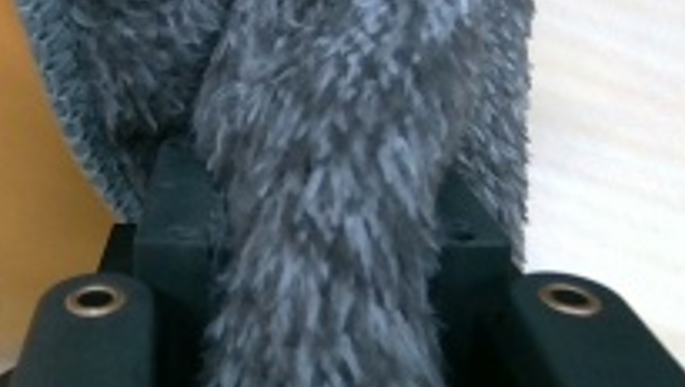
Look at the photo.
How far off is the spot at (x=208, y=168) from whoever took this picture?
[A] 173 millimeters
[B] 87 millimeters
B
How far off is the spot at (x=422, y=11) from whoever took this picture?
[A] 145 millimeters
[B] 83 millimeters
B
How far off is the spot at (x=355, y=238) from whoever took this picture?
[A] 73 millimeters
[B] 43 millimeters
A
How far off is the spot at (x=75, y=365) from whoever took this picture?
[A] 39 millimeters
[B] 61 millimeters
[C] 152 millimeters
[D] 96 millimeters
B
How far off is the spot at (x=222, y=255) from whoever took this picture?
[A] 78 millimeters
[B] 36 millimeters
A
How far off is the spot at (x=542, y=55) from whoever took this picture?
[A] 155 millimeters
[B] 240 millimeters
B
